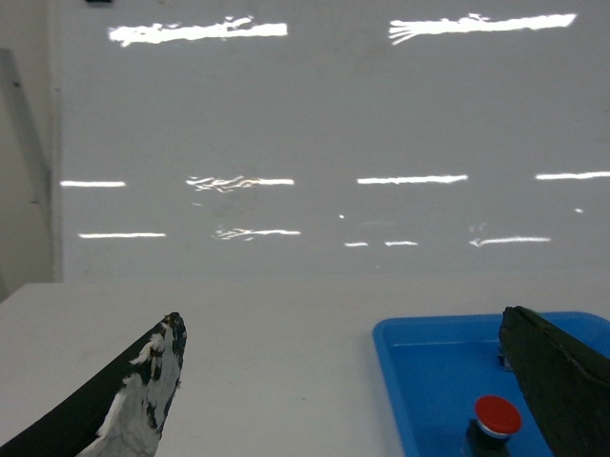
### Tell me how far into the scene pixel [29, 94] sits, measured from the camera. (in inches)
25.9

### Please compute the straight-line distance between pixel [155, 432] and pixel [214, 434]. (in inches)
14.1

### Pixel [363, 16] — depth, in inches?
25.1

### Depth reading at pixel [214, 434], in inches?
15.6

